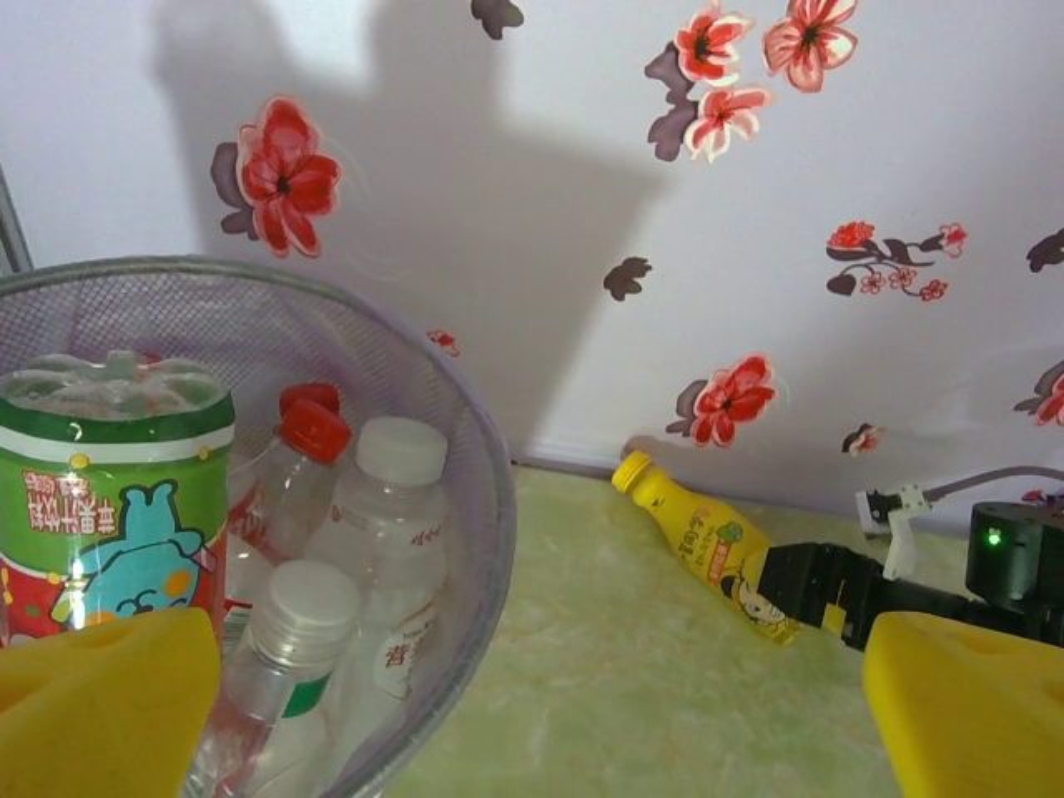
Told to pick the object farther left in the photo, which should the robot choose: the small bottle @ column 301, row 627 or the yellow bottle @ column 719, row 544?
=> The small bottle.
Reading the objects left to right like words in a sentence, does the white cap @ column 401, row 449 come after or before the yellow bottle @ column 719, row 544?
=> Before.
